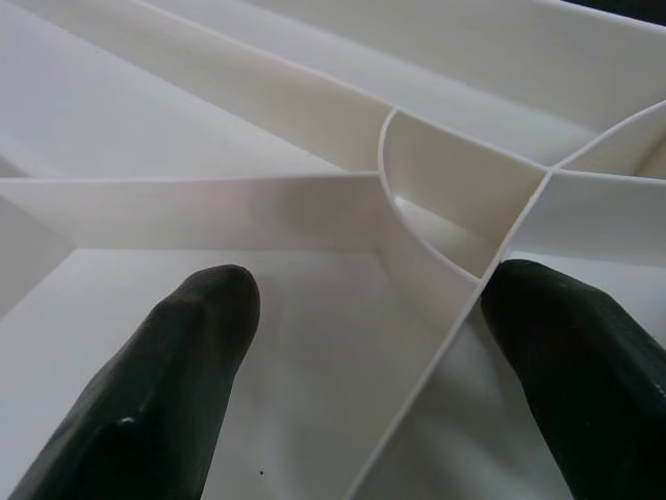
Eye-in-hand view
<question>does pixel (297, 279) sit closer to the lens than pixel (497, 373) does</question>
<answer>Nope.</answer>
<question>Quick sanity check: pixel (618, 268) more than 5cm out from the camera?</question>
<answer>Yep.</answer>
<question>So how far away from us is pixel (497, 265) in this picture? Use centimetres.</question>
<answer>About 8.7cm.</answer>
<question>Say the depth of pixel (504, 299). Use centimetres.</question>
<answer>About 8.5cm.</answer>
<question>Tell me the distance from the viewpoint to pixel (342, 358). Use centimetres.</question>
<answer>About 10.0cm.</answer>
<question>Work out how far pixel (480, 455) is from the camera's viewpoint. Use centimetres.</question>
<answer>About 8.5cm.</answer>
